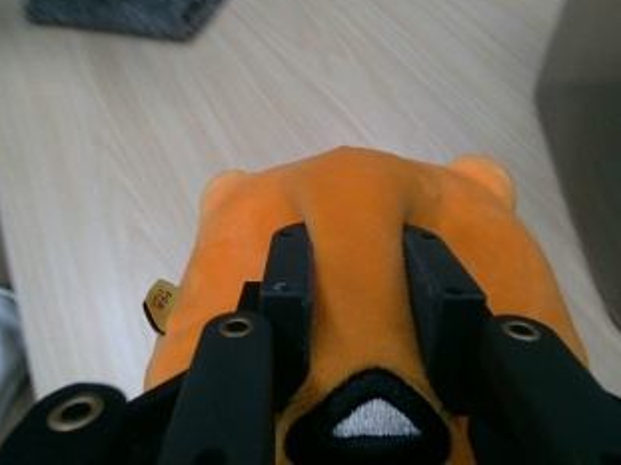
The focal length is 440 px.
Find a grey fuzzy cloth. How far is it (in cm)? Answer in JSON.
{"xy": [154, 10], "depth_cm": 33.8}
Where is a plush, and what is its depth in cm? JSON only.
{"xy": [358, 190], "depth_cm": 10.6}
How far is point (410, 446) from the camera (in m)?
0.067
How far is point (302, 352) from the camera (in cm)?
7.3
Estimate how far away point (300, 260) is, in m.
0.083
